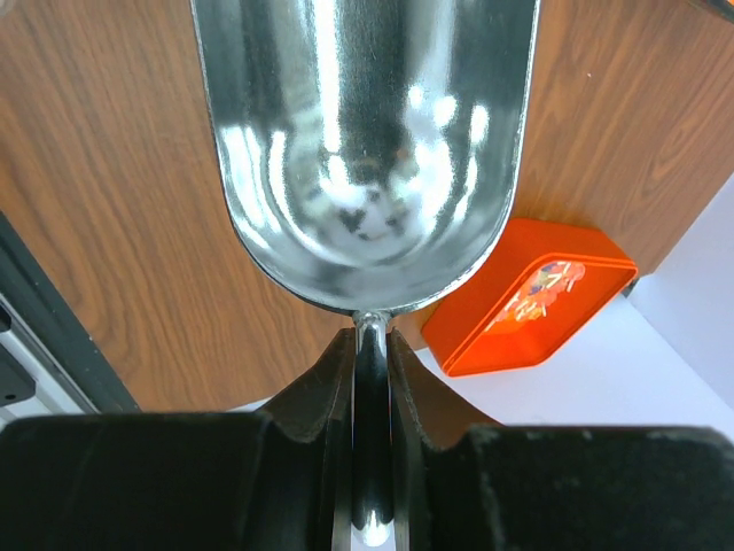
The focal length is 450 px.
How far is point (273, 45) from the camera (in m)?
0.092
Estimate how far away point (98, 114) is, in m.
0.225
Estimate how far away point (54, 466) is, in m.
0.032
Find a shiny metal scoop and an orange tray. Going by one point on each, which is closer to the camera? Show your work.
Shiny metal scoop: at (368, 117), depth ≈ 9.8 cm
Orange tray: at (523, 272), depth ≈ 40.6 cm
Compare the depths: 9.8 < 40.6
Closer to the camera: shiny metal scoop
